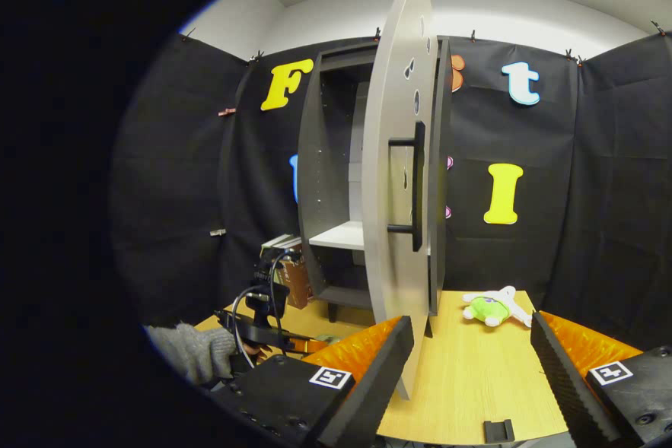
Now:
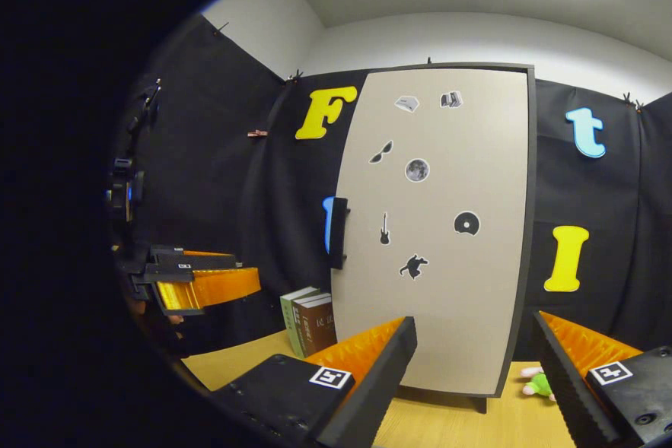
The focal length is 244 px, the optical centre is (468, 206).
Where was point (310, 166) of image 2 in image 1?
[277, 131]
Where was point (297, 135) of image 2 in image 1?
[263, 107]
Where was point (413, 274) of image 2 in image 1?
hidden
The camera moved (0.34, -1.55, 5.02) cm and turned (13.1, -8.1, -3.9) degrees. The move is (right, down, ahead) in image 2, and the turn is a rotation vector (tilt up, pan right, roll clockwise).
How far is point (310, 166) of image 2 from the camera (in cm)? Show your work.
Match in image 1: (277, 131)
Lens distortion: too large to triangulate
Estimated depth ≈ 88.2 cm
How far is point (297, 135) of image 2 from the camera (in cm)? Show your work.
Match in image 1: (263, 107)
Lens distortion: too large to triangulate
Estimated depth ≈ 89.1 cm
